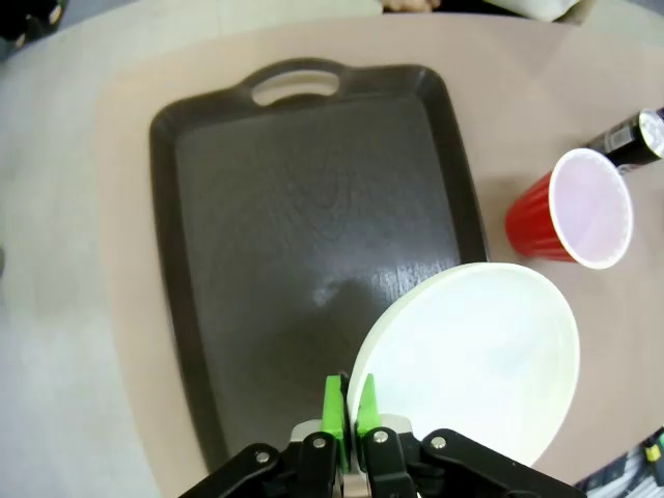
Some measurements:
depth of the surface at (148, 386) (cm)	31.2
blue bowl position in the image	Blue bowl not found.
the surface at (317, 238) depth from viewpoint (cm)	34.5
white bowl (x, y)	(478, 363)
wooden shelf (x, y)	Not in the image.
